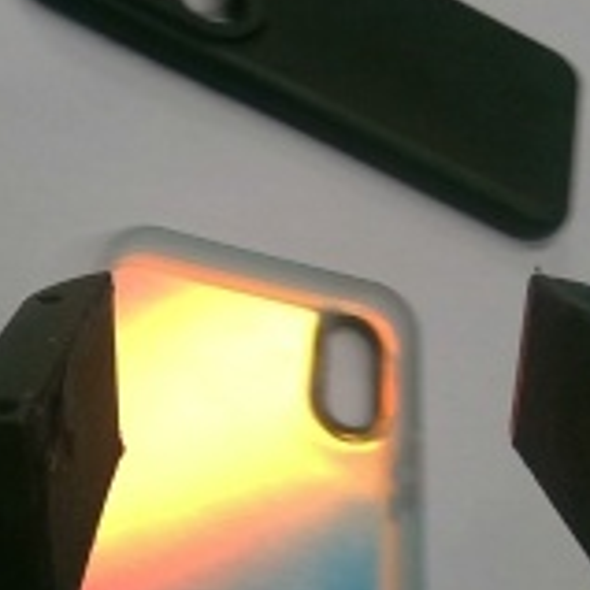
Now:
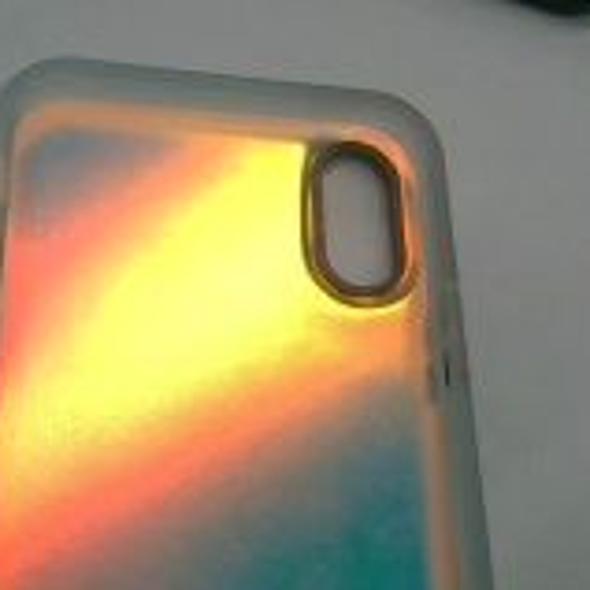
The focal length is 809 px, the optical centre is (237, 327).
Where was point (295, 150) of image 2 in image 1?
[310, 316]
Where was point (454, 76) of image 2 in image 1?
[433, 275]
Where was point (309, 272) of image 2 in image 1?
[310, 410]
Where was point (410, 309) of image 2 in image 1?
[383, 448]
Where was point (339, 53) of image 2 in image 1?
[350, 247]
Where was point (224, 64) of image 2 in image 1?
[265, 245]
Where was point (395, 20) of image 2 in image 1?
[393, 227]
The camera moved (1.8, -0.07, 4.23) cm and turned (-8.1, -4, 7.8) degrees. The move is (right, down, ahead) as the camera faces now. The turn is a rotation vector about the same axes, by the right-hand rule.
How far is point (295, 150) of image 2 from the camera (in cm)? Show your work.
Match in image 1: (310, 316)
Lens distortion: small
With the camera's turn undone = (310, 316) rotated by (8.1, 4, -7.8) degrees = (359, 186)
Shift in x = 359 - 295 = 64 px
Pixels from centre = 359 - 237 = 122 px
Depth = (focal length * move right - pixels from centre * move ahead) / shift = (809 * 1.8 - 122 * 4.23) / 64 = (1456.2 - 516.06) / 64 = 940.14 / 64 = 14.7 cm
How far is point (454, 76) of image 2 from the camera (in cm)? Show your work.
Match in image 1: (433, 275)
Lens distortion: small
With the camera's turn undone = (433, 275) rotated by (8.1, 4, -7.8) degrees = (482, 125)
Shift in y = 125 - 76 = 49 px
Pixels from centre = 125 - 327 = -202 px
Depth = (focal length * move down - pixels from centre * move ahead) / shift = (809 * (-0.07) - (-202) * 4.23) / 49 = (-56.63 - (-854.46)) / 49 = 797.83 / 49 = 16.3 cm
